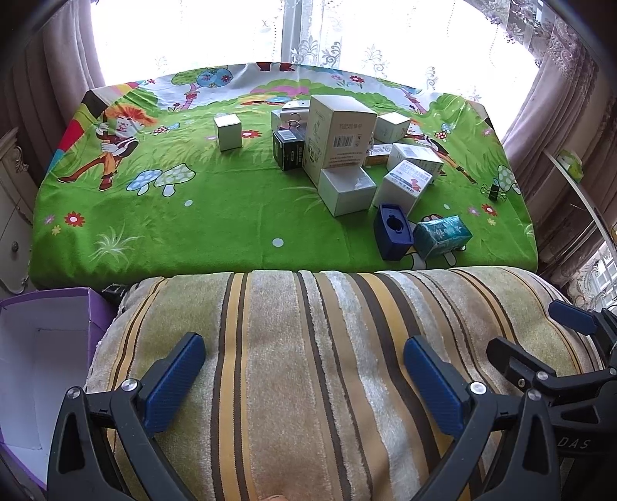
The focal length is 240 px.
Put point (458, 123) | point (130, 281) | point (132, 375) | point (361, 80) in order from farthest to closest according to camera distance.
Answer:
point (361, 80)
point (458, 123)
point (130, 281)
point (132, 375)

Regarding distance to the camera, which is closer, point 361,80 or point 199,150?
point 199,150

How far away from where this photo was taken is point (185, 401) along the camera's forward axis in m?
0.082

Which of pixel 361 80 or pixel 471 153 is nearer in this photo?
pixel 471 153

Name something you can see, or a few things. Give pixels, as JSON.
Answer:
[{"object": "purple box", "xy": [42, 347]}]

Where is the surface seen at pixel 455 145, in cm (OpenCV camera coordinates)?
(32.5, -26.0, 38.5)

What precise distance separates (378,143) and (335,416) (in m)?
0.387

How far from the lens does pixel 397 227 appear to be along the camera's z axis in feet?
0.692

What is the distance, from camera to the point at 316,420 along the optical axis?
8.0 cm

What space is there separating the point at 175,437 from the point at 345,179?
235mm

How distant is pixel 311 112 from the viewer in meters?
0.206

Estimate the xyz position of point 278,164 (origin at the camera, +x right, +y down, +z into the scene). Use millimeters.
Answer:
(-32, -127, 278)

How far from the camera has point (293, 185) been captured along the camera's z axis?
0.257 metres

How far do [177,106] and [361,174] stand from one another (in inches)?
19.30

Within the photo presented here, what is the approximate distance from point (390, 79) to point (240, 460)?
33.63 inches

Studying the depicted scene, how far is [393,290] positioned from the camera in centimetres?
13.7

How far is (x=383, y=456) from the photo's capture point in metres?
0.067

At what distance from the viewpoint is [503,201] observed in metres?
0.300
